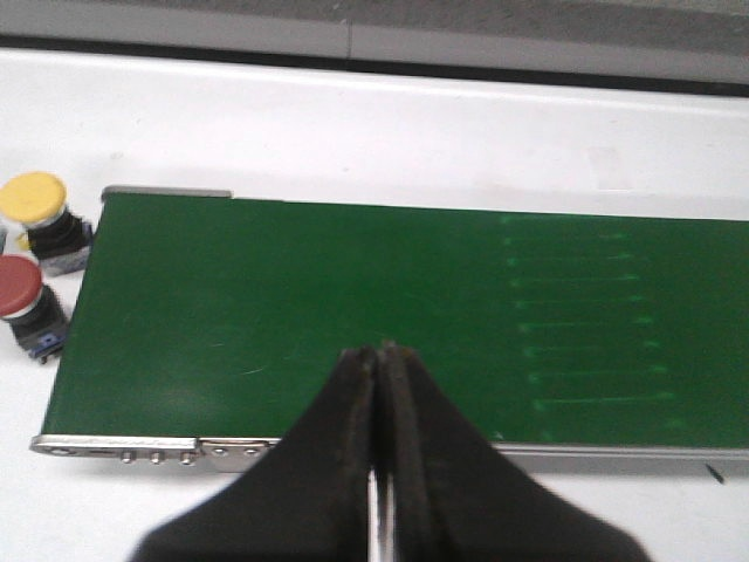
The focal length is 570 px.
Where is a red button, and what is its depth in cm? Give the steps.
Position in the image: (19, 272)
Endpoints: (21, 256), (21, 309)
Size in pixels = 309 - 256 = 53 px
True size ≈ 3.0 cm
Depth = focal length × true size / size in pixels = 570 × 3.0 / 53 = 32.3 cm
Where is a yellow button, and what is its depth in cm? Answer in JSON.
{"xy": [32, 198], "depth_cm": 34.1}
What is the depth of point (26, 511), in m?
0.322
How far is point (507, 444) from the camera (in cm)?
29.8
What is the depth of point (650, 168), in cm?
50.1
